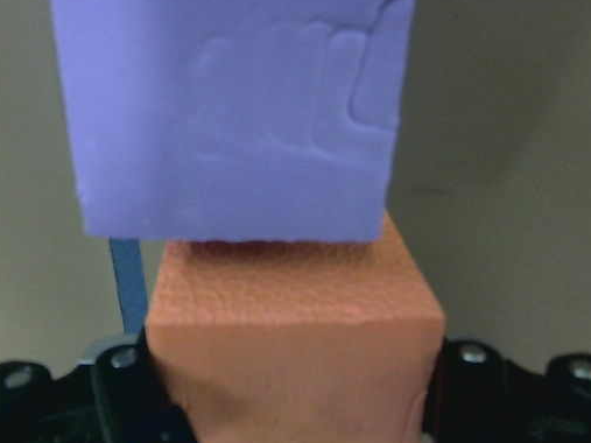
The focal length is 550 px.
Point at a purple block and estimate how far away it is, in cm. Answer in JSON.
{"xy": [232, 25], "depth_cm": 9.0}
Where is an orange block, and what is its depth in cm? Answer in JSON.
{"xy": [300, 345], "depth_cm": 10.5}
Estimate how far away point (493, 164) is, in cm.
16.2
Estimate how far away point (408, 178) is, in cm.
16.5
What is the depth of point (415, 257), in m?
0.175
